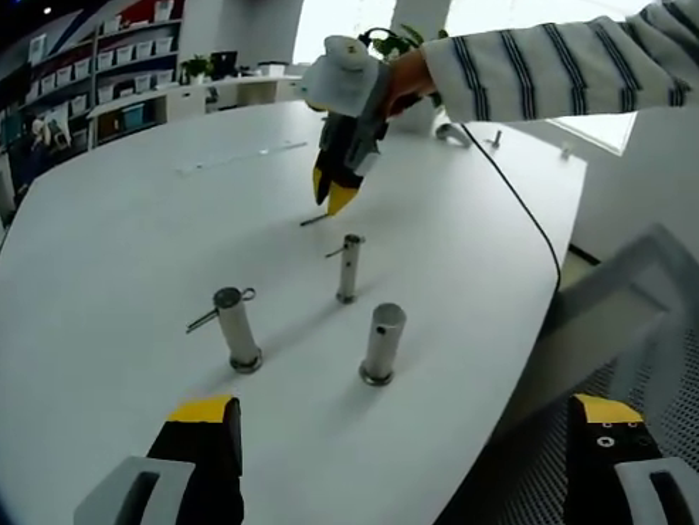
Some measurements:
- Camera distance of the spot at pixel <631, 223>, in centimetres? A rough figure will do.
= 146
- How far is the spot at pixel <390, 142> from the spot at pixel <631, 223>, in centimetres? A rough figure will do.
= 210
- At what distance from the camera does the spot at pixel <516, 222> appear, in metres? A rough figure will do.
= 0.44
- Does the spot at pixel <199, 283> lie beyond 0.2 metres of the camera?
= Yes.
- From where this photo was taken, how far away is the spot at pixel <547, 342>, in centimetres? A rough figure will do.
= 28
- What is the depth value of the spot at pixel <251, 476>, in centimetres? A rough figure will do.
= 14
